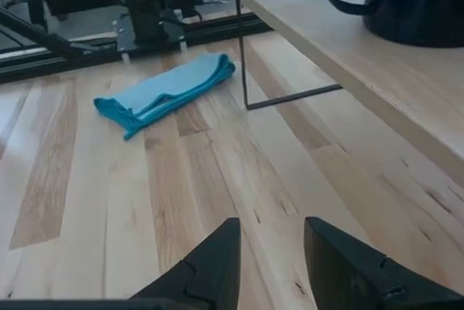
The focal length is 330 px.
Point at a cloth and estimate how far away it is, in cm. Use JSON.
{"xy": [138, 105], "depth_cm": 44.3}
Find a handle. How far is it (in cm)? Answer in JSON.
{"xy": [353, 8], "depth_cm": 22.1}
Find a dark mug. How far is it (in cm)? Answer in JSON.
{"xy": [425, 16], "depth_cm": 19.3}
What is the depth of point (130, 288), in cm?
26.1
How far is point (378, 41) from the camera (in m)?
0.215
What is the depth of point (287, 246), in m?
0.278
